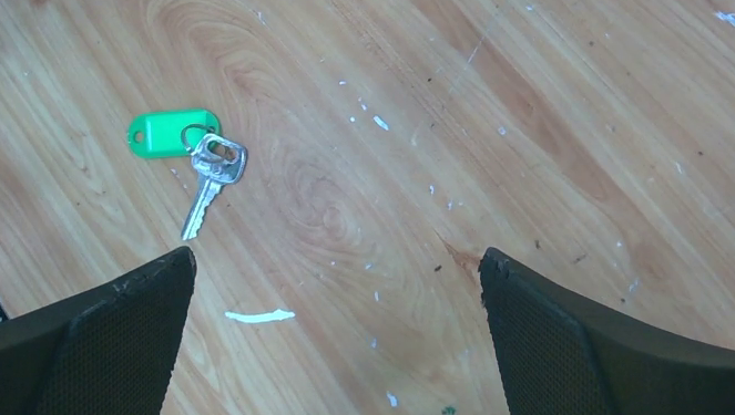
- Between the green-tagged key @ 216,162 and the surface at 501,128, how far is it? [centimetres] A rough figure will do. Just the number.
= 13
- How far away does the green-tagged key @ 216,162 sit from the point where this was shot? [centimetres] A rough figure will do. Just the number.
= 23
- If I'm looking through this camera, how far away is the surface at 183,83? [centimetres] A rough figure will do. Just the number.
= 23
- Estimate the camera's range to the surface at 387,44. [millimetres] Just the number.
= 220
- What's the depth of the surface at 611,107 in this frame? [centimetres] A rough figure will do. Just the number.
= 21
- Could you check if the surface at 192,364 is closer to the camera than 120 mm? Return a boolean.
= False
